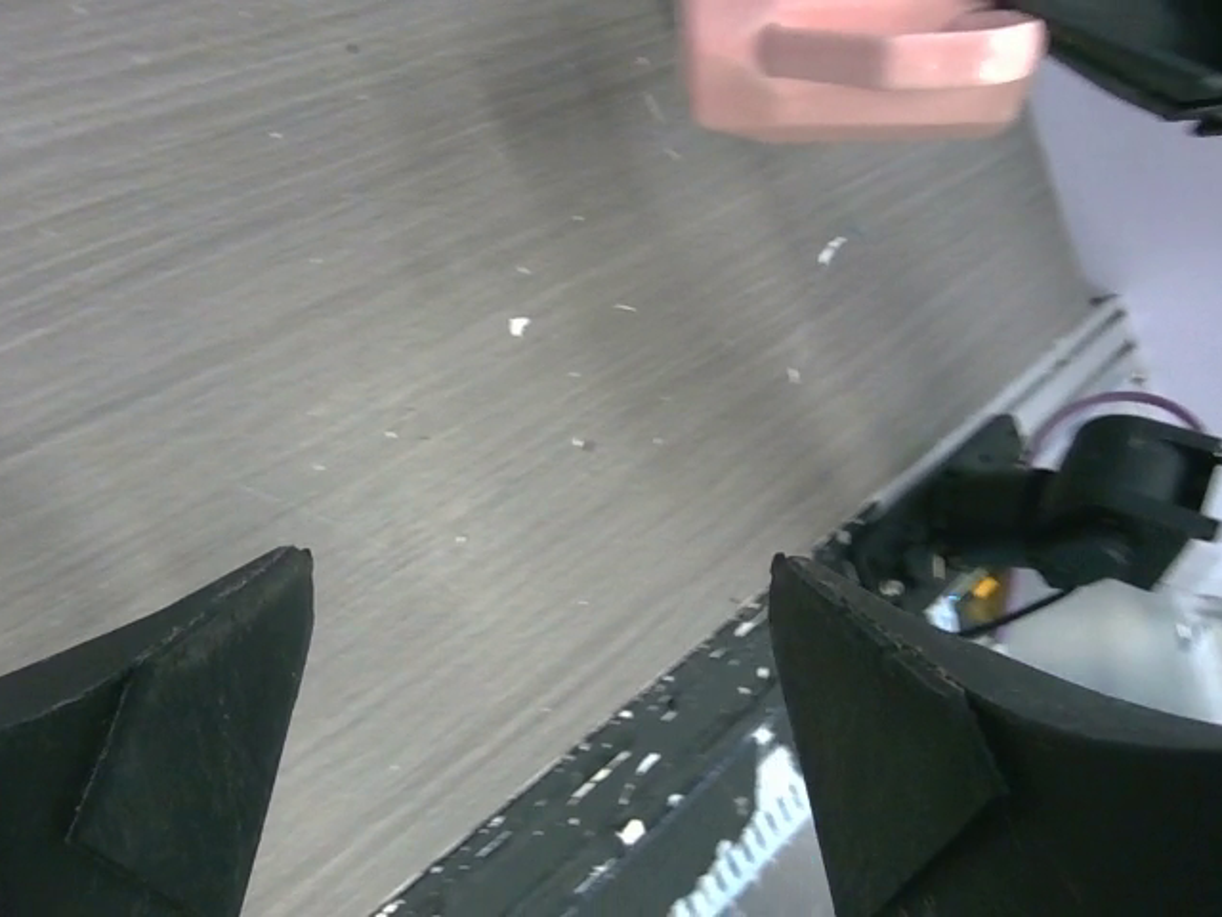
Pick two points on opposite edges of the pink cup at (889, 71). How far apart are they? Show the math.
True size ≈ 10.7 cm
Opposite edges: (684, 71), (1033, 71)
Apparent size = 1033 − 684 = 349 px
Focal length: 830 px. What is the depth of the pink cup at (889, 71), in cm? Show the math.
Distance = focal length × true size / apparent size = 830 × 10.7 / 349 = 25.4 cm
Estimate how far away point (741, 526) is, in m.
0.455
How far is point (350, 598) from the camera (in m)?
0.341
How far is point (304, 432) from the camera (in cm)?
33.4
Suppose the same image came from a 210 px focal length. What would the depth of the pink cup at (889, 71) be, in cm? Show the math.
Distance = focal length × true size / apparent size = 210 × 10.7 / 349 = 6.4 cm
